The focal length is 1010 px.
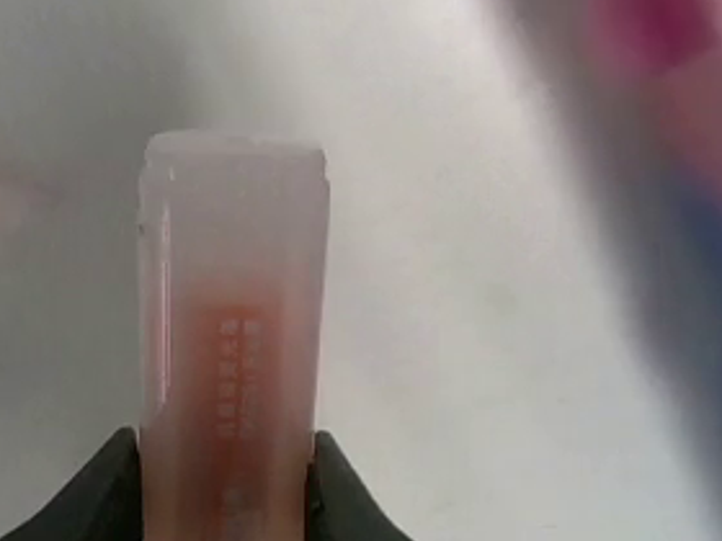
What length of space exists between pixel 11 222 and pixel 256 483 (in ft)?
0.334

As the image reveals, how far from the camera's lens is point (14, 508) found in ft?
0.758

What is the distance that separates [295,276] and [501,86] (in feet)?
0.300

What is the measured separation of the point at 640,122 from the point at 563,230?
0.026 metres

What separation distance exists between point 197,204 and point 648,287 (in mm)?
127

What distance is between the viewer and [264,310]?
4.89 inches

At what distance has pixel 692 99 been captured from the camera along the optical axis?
0.623 feet

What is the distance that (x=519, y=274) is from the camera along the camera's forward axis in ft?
0.708

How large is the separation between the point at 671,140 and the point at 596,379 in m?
0.054

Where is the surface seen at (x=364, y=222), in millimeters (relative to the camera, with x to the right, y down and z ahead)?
(0, -10, 210)

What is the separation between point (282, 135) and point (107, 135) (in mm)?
35

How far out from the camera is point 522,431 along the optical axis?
23.0 cm

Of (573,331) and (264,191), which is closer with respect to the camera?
(264,191)

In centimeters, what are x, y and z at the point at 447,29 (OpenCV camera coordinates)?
(1.6, -4.5, 19.6)

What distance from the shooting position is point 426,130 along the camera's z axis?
203 mm

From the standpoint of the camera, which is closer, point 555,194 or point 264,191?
point 264,191

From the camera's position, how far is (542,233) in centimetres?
21.3

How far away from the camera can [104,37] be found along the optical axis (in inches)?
7.59

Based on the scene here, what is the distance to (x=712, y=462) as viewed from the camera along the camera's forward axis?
0.236 m

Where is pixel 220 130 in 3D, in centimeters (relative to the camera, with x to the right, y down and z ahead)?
(-2.8, -2.8, 20.1)
